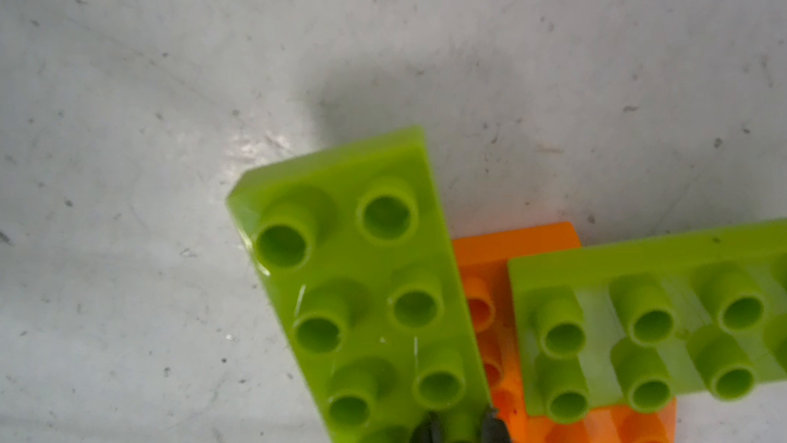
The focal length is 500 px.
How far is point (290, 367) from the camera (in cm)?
12.2
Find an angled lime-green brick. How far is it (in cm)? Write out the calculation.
Pixel: (337, 216)
Endpoints: (288, 339), (462, 293)
Size in pixels = sqrt((462 - 288)^2 + (339 - 293)^2) = 180 px
Real size ≈ 2.9 cm
Distance = focal length * real size / size in pixels = 500 * 2.9 / 180 = 8.1 cm
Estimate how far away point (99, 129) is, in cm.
9.7
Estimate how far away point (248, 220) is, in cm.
7.7
